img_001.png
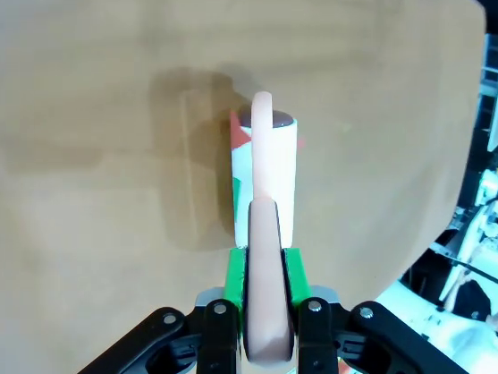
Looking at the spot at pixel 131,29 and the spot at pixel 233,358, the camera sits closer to the spot at pixel 233,358.
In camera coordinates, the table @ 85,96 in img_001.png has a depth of 159 millimetres.
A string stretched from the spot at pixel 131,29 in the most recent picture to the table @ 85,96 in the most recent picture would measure 46 millimetres.
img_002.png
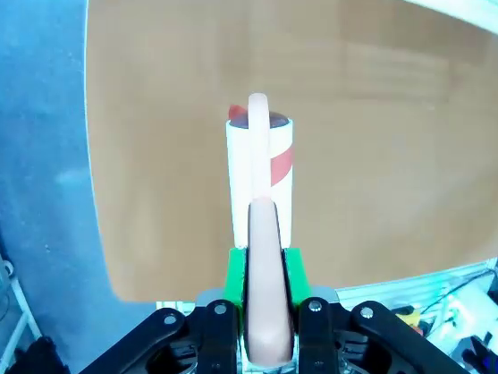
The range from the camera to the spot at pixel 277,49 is 452 millimetres.
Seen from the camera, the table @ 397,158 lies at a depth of 541 millimetres.
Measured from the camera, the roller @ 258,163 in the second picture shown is 157 millimetres away.
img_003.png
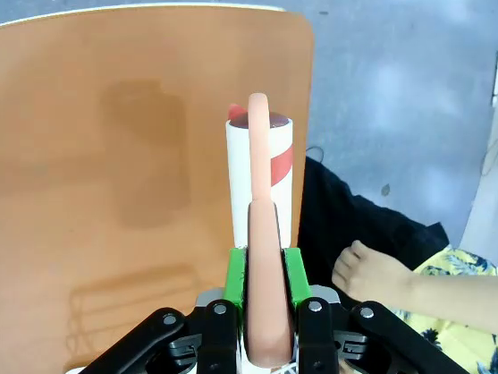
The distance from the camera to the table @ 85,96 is 238 millimetres.
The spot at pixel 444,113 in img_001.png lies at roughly 502 millimetres from the camera.
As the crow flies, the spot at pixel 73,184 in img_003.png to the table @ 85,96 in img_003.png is 78 millimetres.
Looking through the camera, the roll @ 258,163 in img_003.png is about 160 millimetres away.
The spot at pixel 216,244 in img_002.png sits 545 millimetres from the camera.
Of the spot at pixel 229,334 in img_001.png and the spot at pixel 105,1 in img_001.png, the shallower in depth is the spot at pixel 229,334 in img_001.png.
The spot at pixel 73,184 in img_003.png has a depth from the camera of 260 millimetres.
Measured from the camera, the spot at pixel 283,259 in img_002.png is 134 millimetres away.
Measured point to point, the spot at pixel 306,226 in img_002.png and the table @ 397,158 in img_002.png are 206 millimetres apart.
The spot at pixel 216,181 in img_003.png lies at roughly 327 millimetres from the camera.
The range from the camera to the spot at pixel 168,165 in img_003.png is 297 millimetres.
